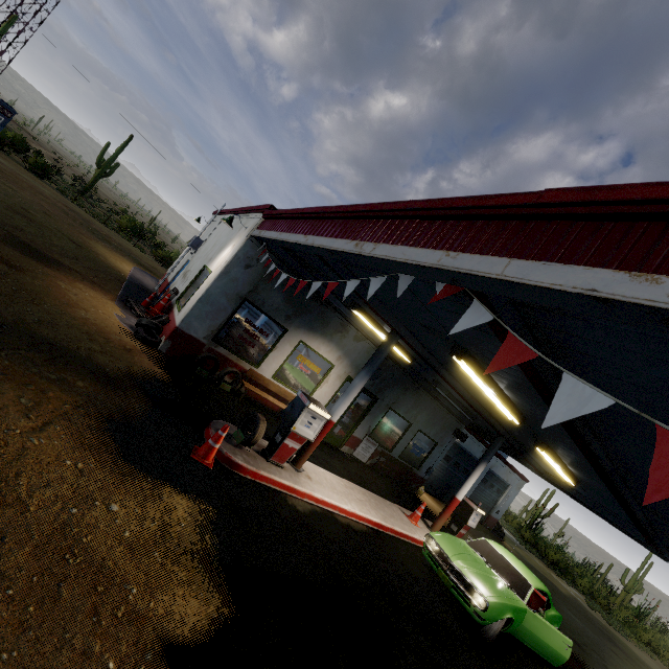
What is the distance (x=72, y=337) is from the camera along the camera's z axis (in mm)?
6324

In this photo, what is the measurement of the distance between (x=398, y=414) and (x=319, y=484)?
695 cm

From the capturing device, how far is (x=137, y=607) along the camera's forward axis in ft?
9.70

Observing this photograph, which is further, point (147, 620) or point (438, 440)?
point (438, 440)

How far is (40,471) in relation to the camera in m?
3.43

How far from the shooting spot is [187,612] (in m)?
3.24

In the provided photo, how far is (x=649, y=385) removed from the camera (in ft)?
9.82

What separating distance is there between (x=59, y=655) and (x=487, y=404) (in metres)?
9.08

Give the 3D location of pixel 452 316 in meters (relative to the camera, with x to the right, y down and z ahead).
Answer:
(1.73, -0.27, 4.92)

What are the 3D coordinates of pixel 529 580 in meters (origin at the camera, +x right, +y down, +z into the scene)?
(4.69, 5.93, 8.05)

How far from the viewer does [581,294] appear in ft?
6.70

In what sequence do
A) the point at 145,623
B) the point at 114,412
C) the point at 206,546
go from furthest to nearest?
the point at 114,412, the point at 206,546, the point at 145,623

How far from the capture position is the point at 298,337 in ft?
35.8

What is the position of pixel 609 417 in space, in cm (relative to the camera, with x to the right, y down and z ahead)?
(348, 105, 423)

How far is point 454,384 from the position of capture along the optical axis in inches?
357

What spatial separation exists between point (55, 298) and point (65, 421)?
14.9 feet

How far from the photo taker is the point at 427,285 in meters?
4.55

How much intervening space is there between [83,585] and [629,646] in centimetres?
3530

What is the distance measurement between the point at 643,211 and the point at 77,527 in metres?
5.18

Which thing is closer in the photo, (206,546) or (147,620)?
(147,620)

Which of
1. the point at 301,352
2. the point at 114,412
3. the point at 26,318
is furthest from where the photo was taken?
the point at 301,352

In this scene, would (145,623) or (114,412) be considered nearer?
(145,623)

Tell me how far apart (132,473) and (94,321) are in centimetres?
487
